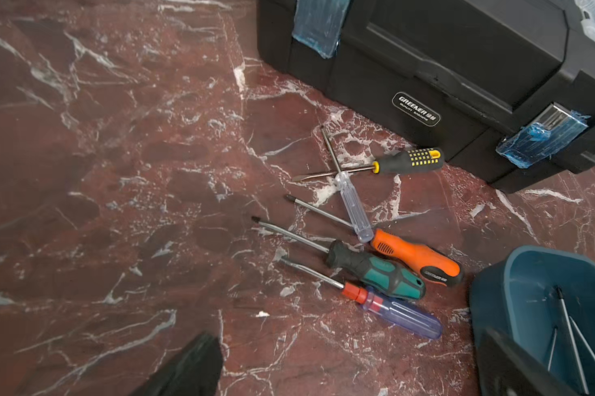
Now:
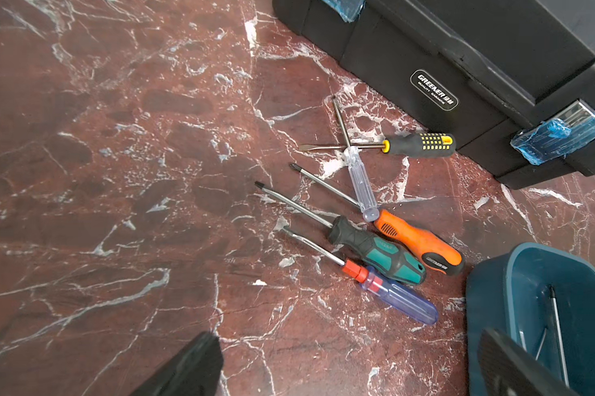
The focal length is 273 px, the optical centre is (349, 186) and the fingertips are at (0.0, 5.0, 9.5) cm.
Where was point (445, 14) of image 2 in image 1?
[414, 41]
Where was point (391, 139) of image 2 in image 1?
[380, 160]
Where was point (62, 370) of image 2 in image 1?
out of view
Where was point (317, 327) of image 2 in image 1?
[321, 352]
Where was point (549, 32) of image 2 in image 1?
[512, 45]
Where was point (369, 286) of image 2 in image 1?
[370, 307]
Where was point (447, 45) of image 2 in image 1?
[420, 68]
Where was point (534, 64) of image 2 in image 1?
[507, 75]
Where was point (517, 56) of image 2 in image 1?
[487, 70]
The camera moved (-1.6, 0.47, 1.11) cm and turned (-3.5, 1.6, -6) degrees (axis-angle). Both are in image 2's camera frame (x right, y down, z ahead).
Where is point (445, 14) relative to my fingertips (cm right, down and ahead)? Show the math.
Same point in image 1: (414, 41)
Lens distortion: small
With the camera's turn undone = (414, 41) rotated by (3.5, -1.6, 6) degrees = (424, 28)
Shift in x = 424 - 445 = -21 px
Pixels from centre = 424 - 349 = 75 px
Depth = (focal length * move right - pixels from centre * move ahead) / shift = (273 * (-1.6) - 75 * 1.11) / (-21) = (-436.8 - 83.25) / (-21) = -520.05 / (-21) = 24.8 cm
Right of the camera: about 8.8 cm
Down from the camera: about -14.7 cm
From the fingertips = (right, down, depth) - fingertips = (8.8, -14.7, 24.8) - (0.0, 5.0, 9.5) = (8.8, -19.7, 15.3) cm
Is that point where the fingertips would close? no
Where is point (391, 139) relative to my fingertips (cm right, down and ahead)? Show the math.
Same point in image 1: (380, 160)
Lens distortion: small
With the camera's turn undone = (380, 160) rotated by (3.5, -1.6, 6) degrees = (376, 146)
Shift in x = 376 - 391 = -15 px
Pixels from centre = 376 - 349 = 27 px
Depth = (focal length * move right - pixels from centre * move ahead) / shift = (273 * (-1.6) - 27 * 1.11) / (-15) = (-436.8 - 29.97) / (-15) = -466.77 / (-15) = 31.1 cm
Right of the camera: about 4.8 cm
Down from the camera: about -5.0 cm
From the fingertips = (right, down, depth) - fingertips = (4.8, -5.0, 31.1) - (0.0, 5.0, 9.5) = (4.8, -10.0, 21.6) cm
Is that point where the fingertips would close? no
